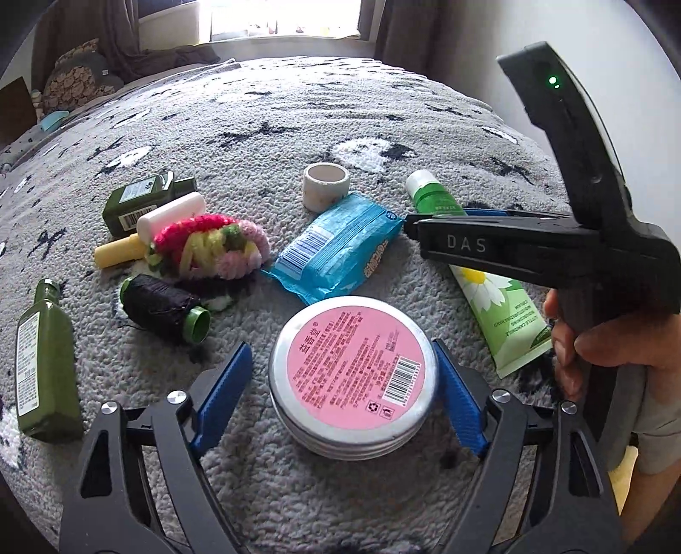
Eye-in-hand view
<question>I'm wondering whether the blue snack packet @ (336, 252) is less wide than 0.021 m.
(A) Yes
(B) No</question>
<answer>(B)</answer>
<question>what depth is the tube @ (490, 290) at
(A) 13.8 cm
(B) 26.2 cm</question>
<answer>(A)</answer>
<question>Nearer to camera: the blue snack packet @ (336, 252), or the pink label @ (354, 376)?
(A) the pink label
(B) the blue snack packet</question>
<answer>(A)</answer>
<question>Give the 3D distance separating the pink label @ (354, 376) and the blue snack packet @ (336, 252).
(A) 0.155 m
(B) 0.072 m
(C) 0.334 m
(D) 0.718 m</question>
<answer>(B)</answer>
